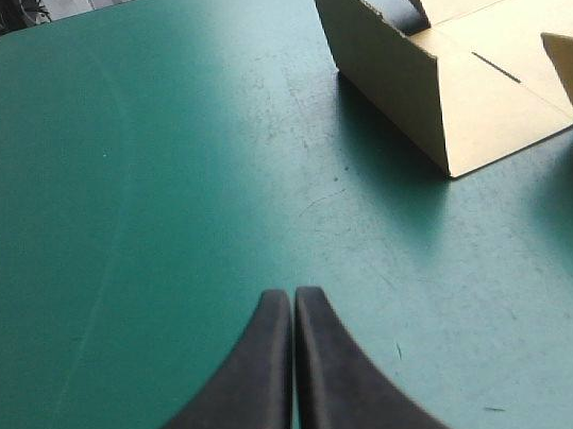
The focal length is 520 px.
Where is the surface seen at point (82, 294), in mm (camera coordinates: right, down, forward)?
(-134, 53, 350)

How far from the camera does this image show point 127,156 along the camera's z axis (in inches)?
17.63

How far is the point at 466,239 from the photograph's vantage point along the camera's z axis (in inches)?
12.70

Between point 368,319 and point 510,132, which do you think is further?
point 510,132

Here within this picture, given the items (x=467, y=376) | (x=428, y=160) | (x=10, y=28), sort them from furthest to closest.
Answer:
(x=10, y=28) → (x=428, y=160) → (x=467, y=376)

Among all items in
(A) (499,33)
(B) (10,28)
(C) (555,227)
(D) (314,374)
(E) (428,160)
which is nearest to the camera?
(D) (314,374)

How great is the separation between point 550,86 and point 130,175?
339 millimetres

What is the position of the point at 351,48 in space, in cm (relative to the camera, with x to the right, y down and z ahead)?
(5.2, -13.3, 41.4)

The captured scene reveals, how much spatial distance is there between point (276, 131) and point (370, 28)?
118 mm

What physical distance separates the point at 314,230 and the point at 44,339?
182mm

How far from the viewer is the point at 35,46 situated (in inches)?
25.19

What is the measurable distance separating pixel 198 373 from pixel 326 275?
0.09m

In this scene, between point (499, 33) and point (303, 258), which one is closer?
point (303, 258)

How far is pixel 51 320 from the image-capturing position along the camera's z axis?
0.34m

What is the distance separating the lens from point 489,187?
348 millimetres

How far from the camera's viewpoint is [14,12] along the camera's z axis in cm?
204.9

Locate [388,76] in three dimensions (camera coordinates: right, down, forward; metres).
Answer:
(0.072, -0.098, 0.369)

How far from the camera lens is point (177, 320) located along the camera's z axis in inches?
12.69

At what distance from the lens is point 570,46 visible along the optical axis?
322 mm

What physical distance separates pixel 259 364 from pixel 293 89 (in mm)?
409

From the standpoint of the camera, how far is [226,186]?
39.7 centimetres

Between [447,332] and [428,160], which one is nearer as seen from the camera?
[447,332]
